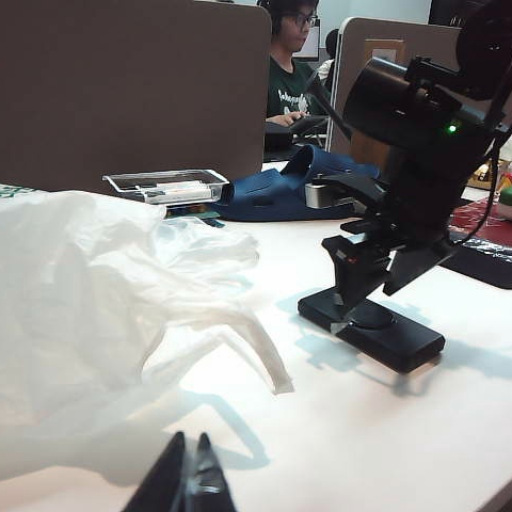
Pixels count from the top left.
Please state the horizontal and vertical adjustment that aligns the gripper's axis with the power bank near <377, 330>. 14.3 centimetres right, then 21.4 centimetres down
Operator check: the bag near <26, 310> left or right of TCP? Left
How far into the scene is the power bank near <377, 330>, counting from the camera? 47.7 centimetres
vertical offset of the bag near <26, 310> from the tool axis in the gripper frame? 9.9 centimetres down
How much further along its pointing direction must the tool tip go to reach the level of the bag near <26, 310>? 18.6 centimetres
